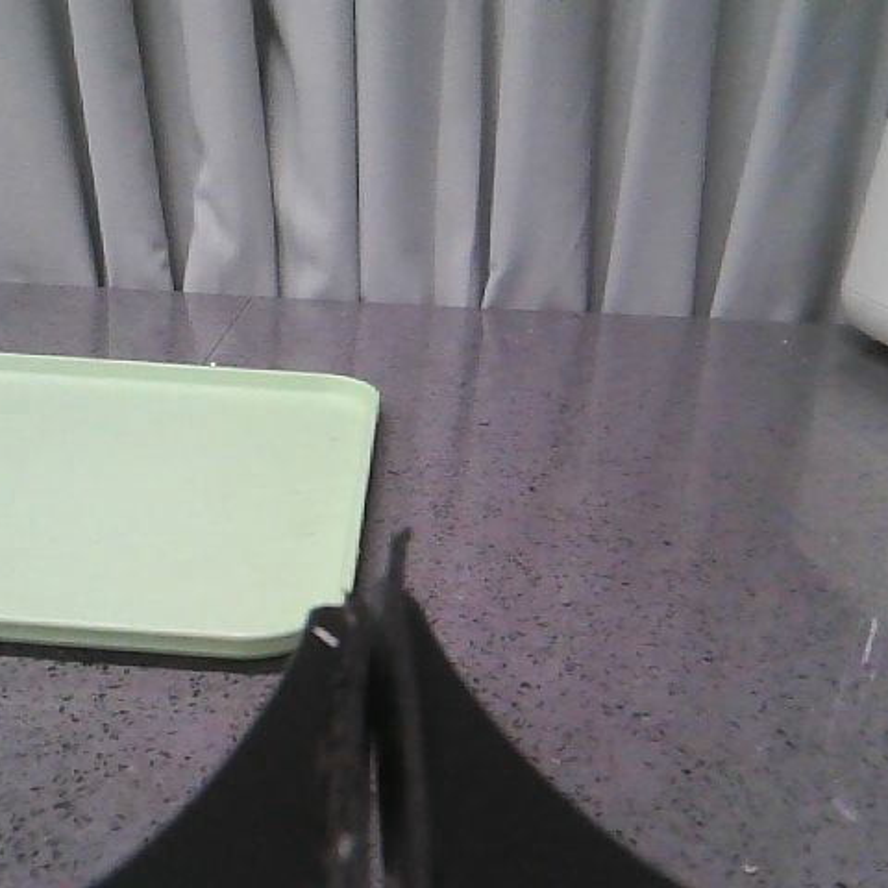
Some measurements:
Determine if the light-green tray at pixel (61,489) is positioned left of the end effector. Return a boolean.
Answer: True
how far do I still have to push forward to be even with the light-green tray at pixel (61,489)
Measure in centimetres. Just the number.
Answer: 25.8
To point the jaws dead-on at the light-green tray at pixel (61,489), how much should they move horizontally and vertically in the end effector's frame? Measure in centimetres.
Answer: 12.8 to the left and 9.3 down
